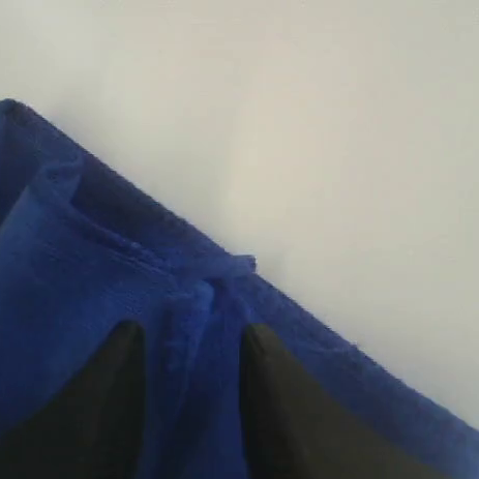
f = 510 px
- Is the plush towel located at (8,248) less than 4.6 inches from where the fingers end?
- yep
